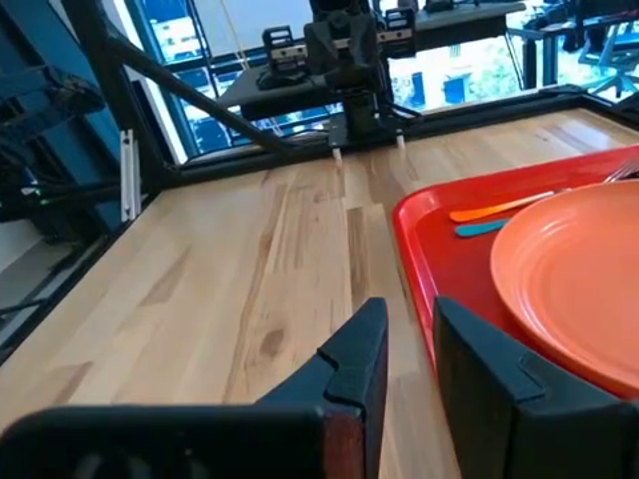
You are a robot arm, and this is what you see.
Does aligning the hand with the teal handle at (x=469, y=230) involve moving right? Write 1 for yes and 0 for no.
1
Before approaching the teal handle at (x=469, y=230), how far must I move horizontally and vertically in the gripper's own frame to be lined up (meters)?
0.09 m right; 0.08 m down.
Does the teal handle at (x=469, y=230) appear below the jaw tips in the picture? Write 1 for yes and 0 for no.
0.
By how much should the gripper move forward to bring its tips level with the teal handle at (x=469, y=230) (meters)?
0.31 m.
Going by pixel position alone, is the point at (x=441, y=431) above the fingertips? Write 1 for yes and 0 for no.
0.
